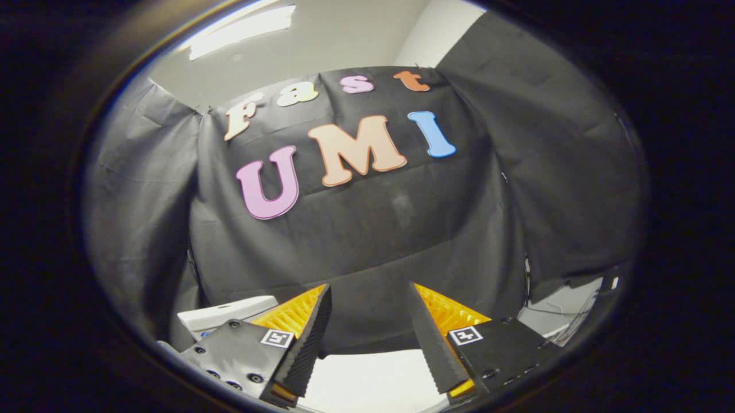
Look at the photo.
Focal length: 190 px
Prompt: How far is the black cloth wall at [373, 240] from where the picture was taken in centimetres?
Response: Approx. 62.4 cm

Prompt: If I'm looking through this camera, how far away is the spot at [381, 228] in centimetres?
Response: Approx. 63.2 cm

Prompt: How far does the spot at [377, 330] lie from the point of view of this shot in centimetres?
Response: Approx. 55.2 cm

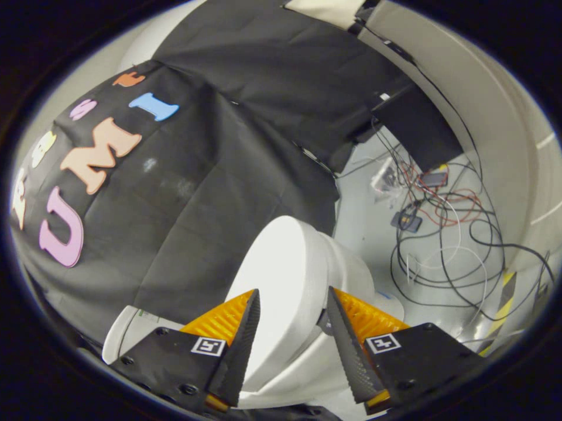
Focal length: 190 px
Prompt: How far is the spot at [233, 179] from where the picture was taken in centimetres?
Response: Approx. 75.6 cm

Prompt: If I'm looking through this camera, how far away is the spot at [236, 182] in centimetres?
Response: Approx. 75.9 cm

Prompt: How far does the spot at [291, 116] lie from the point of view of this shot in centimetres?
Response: Approx. 87.0 cm

